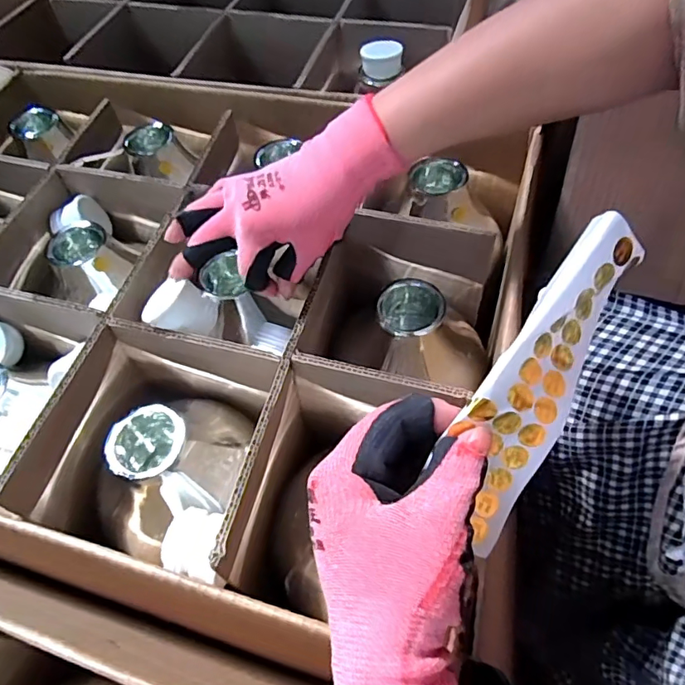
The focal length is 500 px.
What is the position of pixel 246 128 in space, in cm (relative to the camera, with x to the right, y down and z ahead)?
(-10.5, -23.4, 54.9)

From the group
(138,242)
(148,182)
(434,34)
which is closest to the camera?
(148,182)

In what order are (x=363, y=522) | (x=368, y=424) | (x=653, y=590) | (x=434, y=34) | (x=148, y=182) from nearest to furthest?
1. (x=363, y=522)
2. (x=368, y=424)
3. (x=653, y=590)
4. (x=148, y=182)
5. (x=434, y=34)

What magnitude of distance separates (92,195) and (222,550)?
1.236ft

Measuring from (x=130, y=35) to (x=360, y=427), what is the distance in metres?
0.69

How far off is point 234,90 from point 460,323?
0.34m

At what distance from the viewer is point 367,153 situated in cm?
29.9

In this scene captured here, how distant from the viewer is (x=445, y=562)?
0.605 ft

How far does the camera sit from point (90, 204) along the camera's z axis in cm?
48.7

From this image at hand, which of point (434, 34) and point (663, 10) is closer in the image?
point (663, 10)

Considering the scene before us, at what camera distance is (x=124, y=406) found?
15.82 inches

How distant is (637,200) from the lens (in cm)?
46.3

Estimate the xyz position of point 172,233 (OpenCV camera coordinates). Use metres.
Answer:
(-0.120, -0.077, 0.357)

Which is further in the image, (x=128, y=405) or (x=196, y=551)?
(x=128, y=405)

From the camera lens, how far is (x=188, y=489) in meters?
0.35

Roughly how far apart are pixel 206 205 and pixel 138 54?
47.9 centimetres

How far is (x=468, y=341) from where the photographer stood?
1.394 feet

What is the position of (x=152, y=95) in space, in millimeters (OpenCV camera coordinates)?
(-207, -269, 548)

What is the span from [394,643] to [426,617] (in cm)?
1.5

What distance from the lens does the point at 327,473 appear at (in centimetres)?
20.8

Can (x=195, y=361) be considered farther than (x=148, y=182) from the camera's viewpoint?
No

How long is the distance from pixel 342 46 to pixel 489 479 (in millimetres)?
566

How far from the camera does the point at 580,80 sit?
27.9 cm
